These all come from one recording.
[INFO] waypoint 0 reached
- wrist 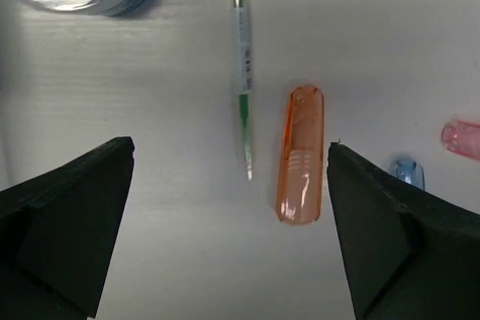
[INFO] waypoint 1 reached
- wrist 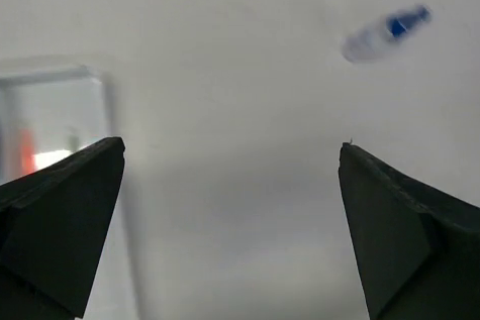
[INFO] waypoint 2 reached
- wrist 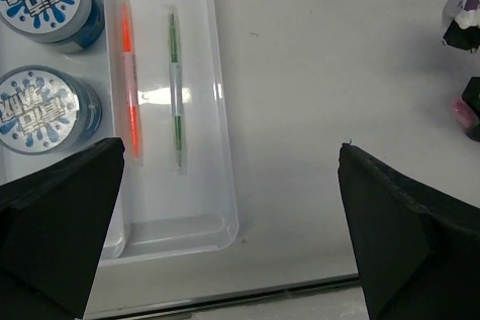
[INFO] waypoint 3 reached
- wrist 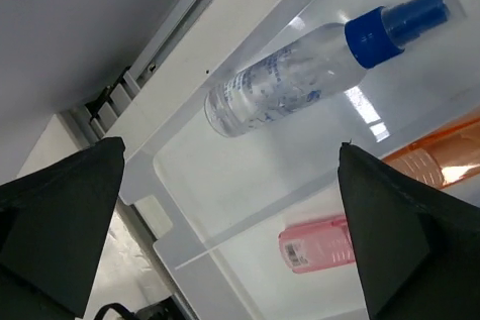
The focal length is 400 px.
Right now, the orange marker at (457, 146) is 10.2 cm from the gripper tips.
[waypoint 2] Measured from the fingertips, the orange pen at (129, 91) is 22.5 cm away.
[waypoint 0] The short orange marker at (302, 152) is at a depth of 23.2 cm.
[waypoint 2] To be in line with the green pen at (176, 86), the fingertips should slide 5.7 cm to the left.
